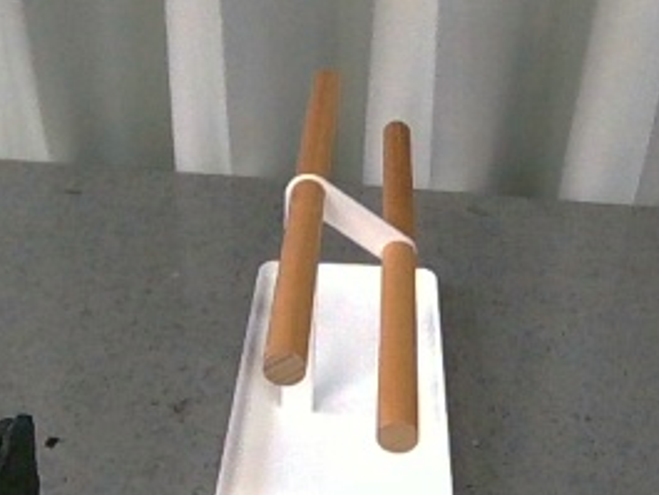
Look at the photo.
A string stretched from point (503,90) to point (376,237) would measure 0.30 metres.
The distance between the lens and point (190,434) is 0.49 metres.
Relative to the camera, point (376,237) sits at a depth of 0.43 metres.
